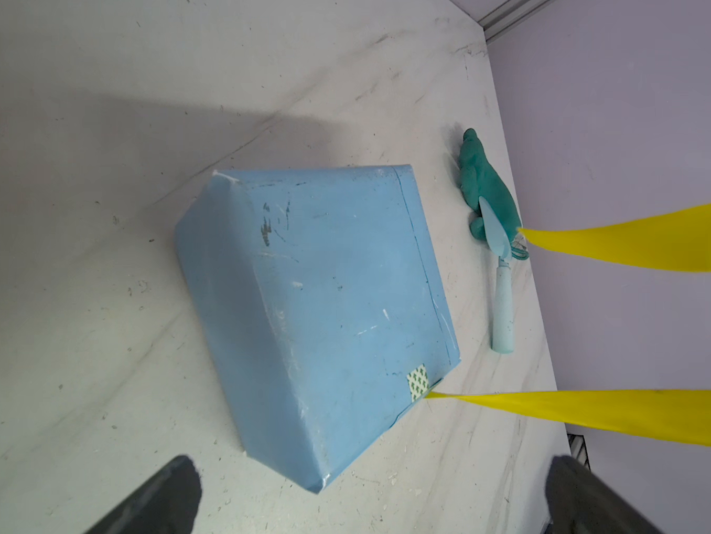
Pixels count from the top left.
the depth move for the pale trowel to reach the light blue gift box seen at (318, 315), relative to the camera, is closer
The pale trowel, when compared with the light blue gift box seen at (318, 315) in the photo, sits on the right.
